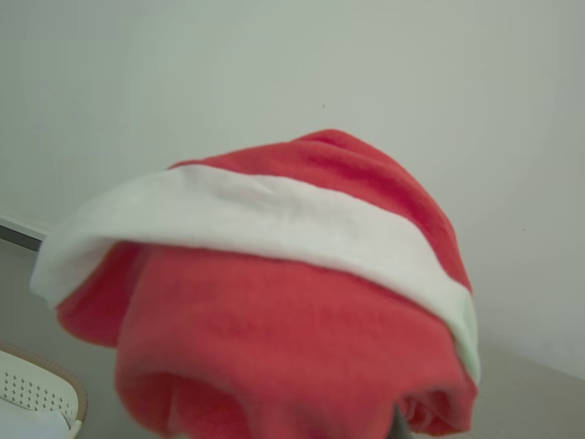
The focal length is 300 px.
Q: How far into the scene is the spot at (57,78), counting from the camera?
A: 62.2 centimetres.
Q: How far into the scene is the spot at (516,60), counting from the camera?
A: 54.0 centimetres.
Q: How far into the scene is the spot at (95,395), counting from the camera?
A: 53.1 centimetres.
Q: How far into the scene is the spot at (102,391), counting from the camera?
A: 54.1 centimetres.
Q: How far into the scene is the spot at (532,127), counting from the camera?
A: 57.6 centimetres.
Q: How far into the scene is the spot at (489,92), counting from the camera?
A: 56.3 centimetres.
